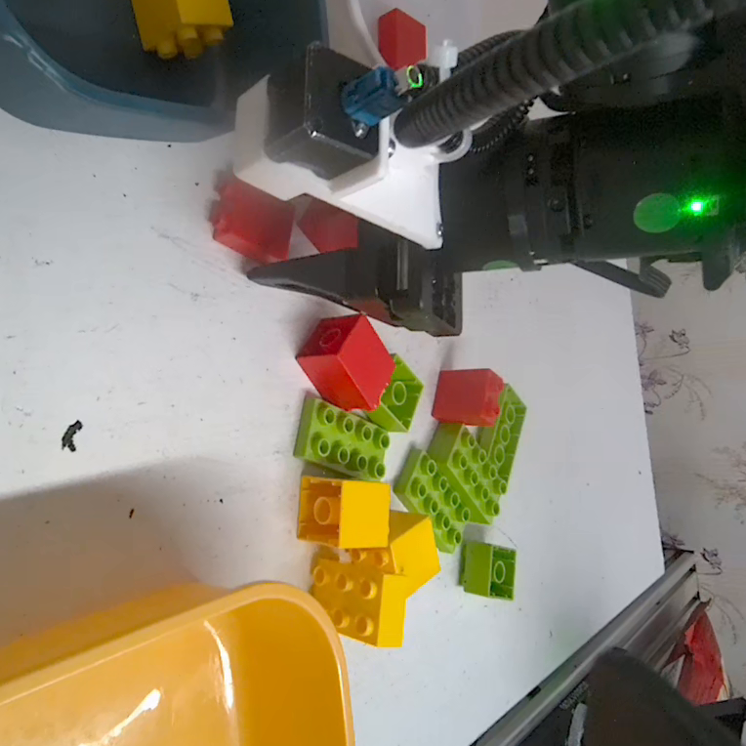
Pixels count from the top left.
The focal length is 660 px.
Is the red lego at 344,359 narrow enough to go between the gripper's fingers at their full opening of 2.4cm? Answer yes or no. -> No.
What is the camera-frame offset (left/right, up/down, forward/back) of the red lego at 344,359 relative to the lime green brick at 337,440? -> Right 0.2cm, up 4.3cm and back 2.0cm.
